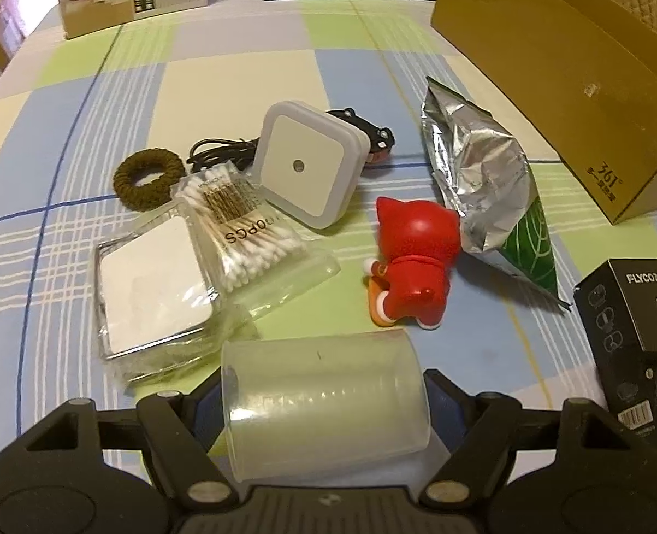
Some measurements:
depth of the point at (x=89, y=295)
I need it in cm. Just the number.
20.6
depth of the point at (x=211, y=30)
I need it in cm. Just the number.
37.7
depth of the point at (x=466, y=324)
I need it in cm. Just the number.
22.4
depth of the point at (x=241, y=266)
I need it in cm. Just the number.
21.2
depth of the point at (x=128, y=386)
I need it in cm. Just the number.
18.2
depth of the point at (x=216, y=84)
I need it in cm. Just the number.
32.2
